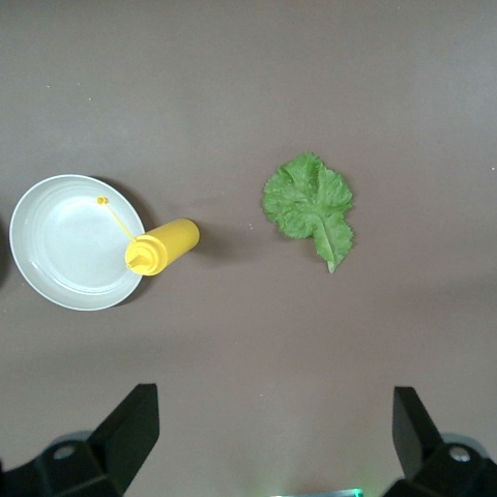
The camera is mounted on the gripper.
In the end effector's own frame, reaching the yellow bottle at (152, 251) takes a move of 0.156 metres to the left, 0.026 metres up and 0.284 metres forward.
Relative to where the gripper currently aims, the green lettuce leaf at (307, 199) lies 0.016 metres to the right and 0.084 metres up.
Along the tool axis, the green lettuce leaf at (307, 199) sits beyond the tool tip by 0.407 metres.
